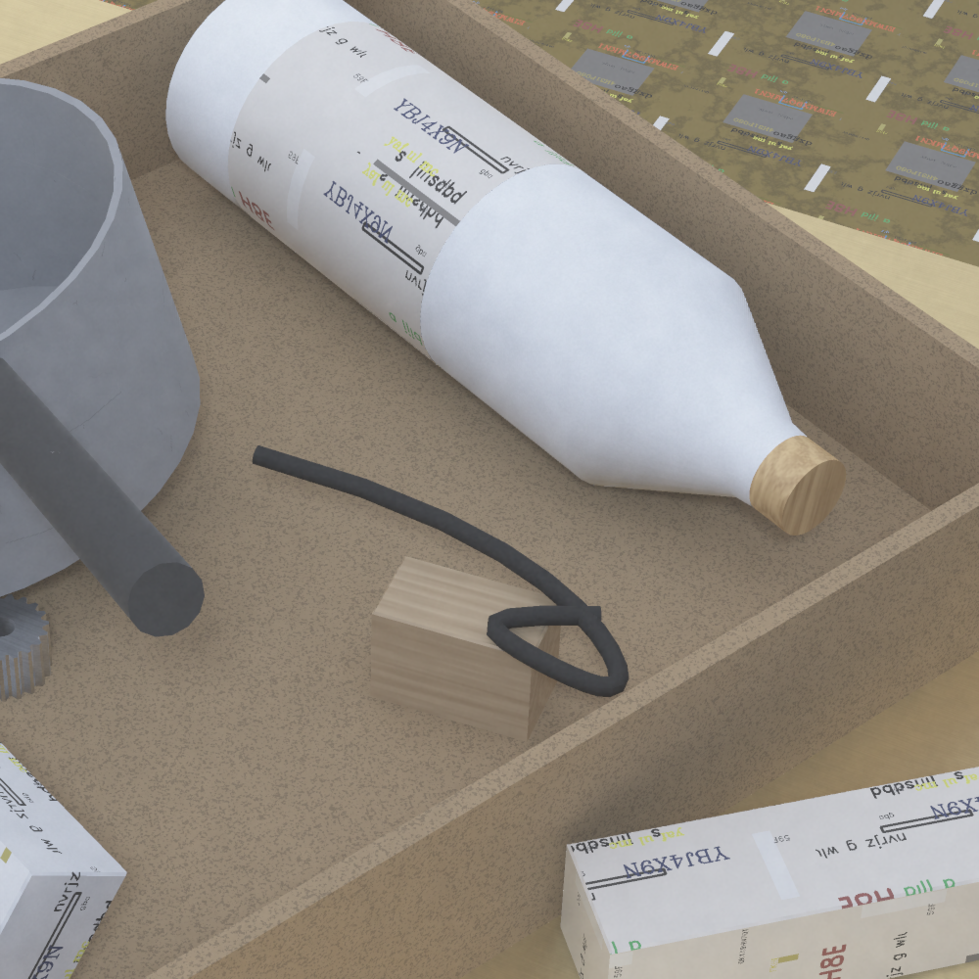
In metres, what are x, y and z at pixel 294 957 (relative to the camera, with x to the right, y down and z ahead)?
(-0.055, 0.133, 0.893)

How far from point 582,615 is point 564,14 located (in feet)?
6.837

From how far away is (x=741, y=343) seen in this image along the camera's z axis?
1078 mm

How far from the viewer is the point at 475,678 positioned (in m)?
1.022

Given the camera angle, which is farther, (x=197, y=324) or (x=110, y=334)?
(x=197, y=324)

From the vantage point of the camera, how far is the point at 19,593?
1077 mm

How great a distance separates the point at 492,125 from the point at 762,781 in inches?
10.66

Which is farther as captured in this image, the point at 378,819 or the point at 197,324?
the point at 197,324

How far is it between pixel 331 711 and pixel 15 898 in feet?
0.625

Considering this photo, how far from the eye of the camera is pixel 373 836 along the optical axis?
1000 millimetres

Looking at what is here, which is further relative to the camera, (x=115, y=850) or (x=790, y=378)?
(x=790, y=378)

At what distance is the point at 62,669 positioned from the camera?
1051mm

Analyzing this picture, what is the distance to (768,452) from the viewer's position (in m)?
1.058

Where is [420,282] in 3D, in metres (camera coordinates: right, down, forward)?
(-0.024, -0.073, 1.120)

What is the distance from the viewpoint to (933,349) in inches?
42.74

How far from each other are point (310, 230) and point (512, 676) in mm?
226

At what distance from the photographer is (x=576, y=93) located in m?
1.188
